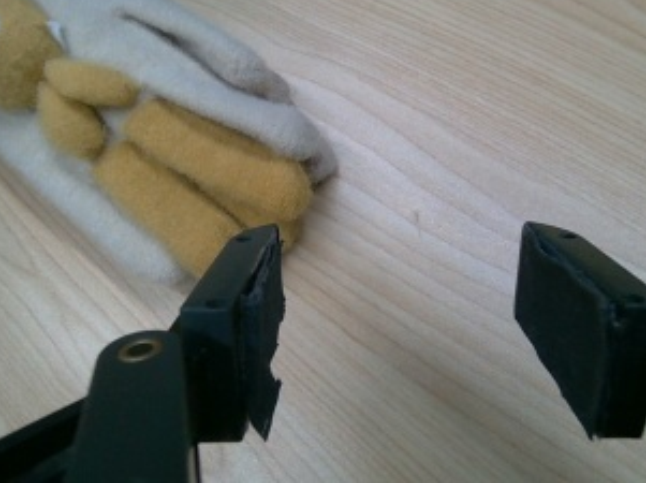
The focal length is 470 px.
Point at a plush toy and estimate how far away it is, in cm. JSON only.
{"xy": [187, 162], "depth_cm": 15.2}
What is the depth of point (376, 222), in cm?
16.9
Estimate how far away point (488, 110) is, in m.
0.18
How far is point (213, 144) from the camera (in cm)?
15.4
